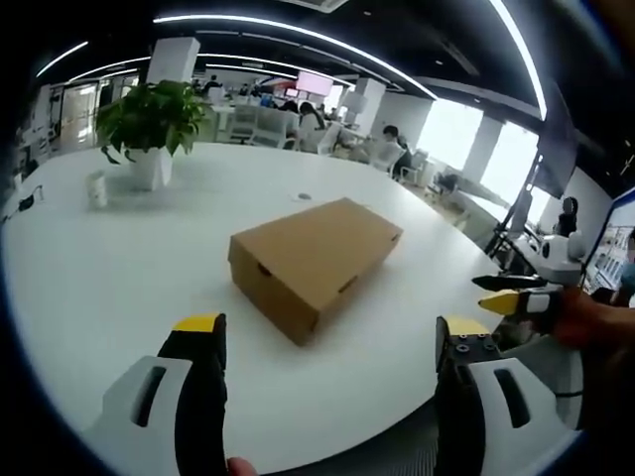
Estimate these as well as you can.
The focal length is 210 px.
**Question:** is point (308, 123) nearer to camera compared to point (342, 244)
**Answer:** nope

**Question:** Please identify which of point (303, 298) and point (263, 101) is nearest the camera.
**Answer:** point (303, 298)

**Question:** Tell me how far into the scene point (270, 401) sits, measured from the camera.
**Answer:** 17.3 centimeters

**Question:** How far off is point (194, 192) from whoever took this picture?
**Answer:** 48.0 centimeters

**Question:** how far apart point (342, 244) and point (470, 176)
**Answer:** 530.8 centimeters

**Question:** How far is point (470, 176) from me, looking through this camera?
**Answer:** 411.0 centimeters

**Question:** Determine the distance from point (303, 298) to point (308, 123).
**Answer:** 274.3 centimeters

